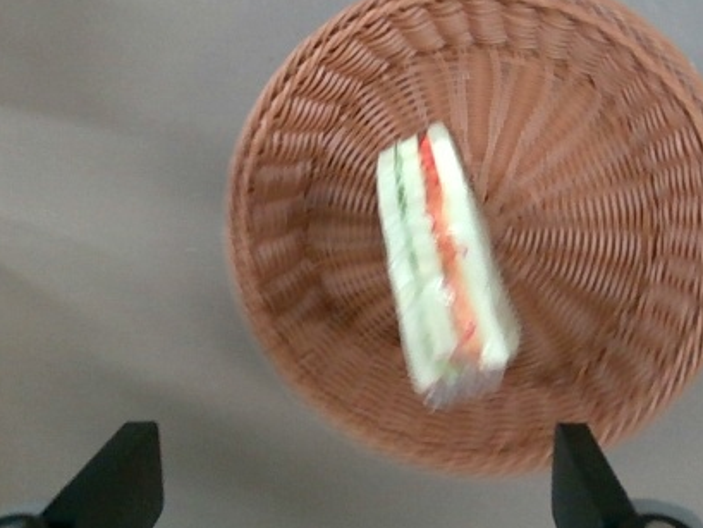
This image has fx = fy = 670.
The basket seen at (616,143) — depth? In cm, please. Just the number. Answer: 38.3
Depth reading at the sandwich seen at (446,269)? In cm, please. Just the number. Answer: 33.4
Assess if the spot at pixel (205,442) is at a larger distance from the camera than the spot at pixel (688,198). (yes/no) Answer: Yes
